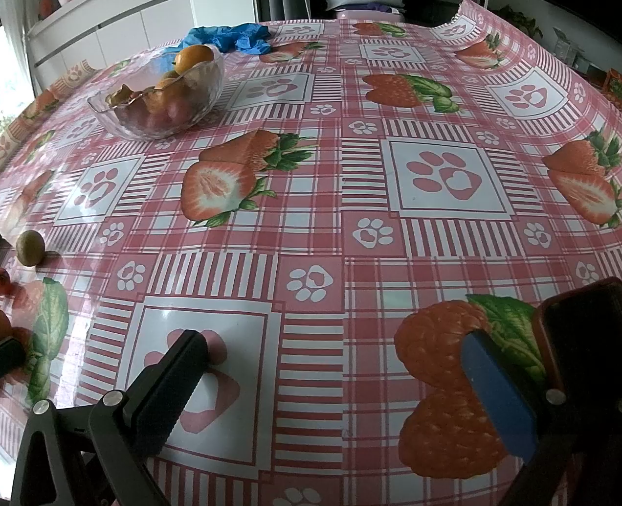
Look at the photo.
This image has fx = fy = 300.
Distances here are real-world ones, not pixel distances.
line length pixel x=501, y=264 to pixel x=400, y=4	131.2 cm
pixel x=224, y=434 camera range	9.7 cm
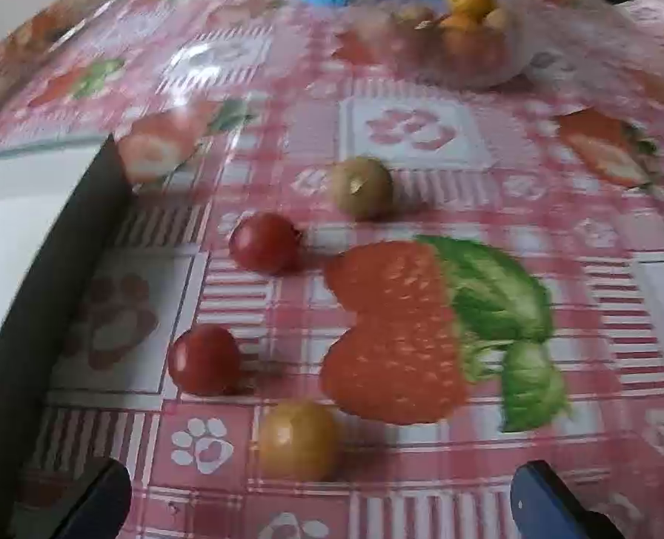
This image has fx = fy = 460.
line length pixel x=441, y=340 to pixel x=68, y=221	14.6 cm
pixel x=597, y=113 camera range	26.2 cm
